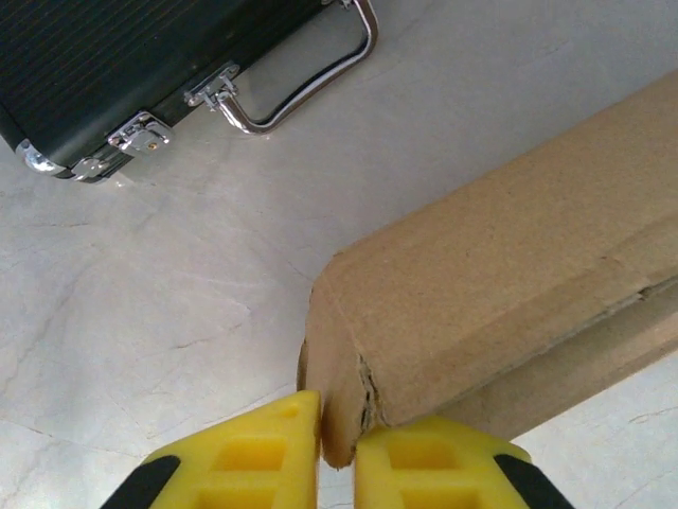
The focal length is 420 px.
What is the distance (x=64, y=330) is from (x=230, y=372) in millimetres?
114

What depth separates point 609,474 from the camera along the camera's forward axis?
0.27 meters

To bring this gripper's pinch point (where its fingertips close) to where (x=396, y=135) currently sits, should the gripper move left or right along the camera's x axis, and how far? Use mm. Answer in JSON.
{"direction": "right", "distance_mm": 39}

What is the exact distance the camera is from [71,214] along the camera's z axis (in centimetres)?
27.0

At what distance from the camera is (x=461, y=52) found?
0.847 ft

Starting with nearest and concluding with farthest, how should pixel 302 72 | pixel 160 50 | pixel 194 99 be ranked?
1. pixel 160 50
2. pixel 194 99
3. pixel 302 72

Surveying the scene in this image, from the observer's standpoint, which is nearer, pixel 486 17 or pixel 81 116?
pixel 81 116

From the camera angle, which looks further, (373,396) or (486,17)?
(486,17)

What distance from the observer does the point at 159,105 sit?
221mm

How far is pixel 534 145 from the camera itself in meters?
0.26

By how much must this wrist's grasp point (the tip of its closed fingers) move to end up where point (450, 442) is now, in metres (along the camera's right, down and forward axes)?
(0.019, -0.004, -0.024)

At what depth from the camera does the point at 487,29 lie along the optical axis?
25.7 centimetres

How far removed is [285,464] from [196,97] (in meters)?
0.22

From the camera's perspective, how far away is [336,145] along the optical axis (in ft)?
0.86

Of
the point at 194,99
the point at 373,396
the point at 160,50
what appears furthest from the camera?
the point at 194,99

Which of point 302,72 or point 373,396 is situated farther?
point 302,72

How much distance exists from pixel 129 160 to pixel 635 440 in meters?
0.37

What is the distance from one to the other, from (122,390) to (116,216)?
0.12 m

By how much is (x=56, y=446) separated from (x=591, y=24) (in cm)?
43.9

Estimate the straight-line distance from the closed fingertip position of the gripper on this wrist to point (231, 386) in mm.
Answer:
197

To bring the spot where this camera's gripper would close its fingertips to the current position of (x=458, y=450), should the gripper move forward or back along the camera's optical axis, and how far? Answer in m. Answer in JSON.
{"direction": "back", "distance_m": 0.027}

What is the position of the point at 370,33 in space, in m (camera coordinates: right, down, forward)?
(0.022, -0.132, 0.245)

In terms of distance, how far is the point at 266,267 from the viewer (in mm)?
267

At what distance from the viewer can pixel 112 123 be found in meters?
0.21

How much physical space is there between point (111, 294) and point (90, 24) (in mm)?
157

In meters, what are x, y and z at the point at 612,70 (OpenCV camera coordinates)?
(0.174, -0.115, 0.255)

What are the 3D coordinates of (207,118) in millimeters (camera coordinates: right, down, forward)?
(-80, -88, 264)
